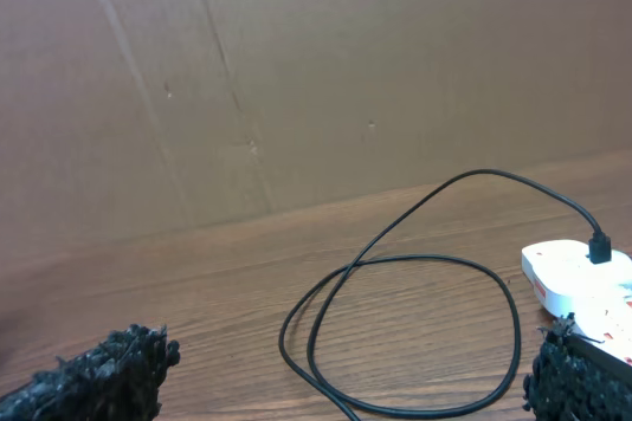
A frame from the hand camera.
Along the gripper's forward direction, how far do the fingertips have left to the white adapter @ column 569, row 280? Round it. 17 cm
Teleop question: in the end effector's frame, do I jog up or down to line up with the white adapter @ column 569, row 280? down
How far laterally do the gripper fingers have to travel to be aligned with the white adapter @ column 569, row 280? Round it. right: 16 cm
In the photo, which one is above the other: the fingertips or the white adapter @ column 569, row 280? the white adapter @ column 569, row 280
